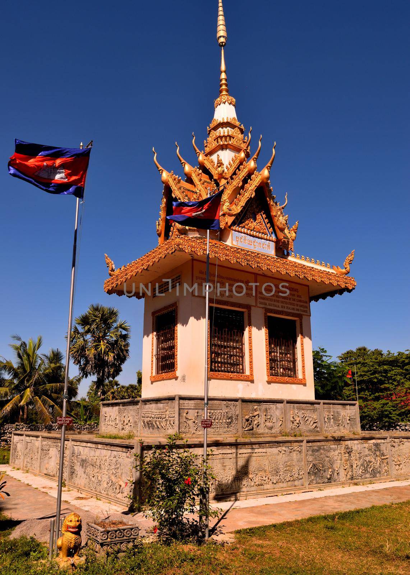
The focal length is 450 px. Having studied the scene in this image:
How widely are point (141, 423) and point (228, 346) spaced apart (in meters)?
3.77

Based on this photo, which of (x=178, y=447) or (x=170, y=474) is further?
(x=178, y=447)

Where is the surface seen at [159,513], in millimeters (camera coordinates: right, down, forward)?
(-789, 3875, 7664)

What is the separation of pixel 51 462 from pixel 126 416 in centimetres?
395

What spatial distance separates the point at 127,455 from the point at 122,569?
4415 mm

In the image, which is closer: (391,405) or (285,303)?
(285,303)

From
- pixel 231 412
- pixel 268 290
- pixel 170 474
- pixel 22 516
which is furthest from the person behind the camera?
pixel 268 290

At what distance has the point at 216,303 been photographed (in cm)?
1473

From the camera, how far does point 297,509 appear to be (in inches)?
403

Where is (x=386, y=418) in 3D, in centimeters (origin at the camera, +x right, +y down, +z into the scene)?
(1328, 961, 3269)

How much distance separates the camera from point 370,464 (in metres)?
14.5

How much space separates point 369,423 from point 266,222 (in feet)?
75.6

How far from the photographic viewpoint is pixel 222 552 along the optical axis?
23.6ft

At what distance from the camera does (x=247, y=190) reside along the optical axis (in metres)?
16.6

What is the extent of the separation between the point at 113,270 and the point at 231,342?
523cm

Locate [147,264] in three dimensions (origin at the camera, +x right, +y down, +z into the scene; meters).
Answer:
(-1.86, -0.75, 14.47)

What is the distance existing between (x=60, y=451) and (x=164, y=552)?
2.41m

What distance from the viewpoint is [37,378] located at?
102 ft

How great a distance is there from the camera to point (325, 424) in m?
15.0

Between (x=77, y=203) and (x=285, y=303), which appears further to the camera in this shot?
(x=285, y=303)

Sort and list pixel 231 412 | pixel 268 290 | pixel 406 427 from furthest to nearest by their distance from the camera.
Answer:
1. pixel 406 427
2. pixel 268 290
3. pixel 231 412

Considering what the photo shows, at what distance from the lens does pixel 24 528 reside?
8.28 m

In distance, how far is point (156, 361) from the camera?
15.9 m
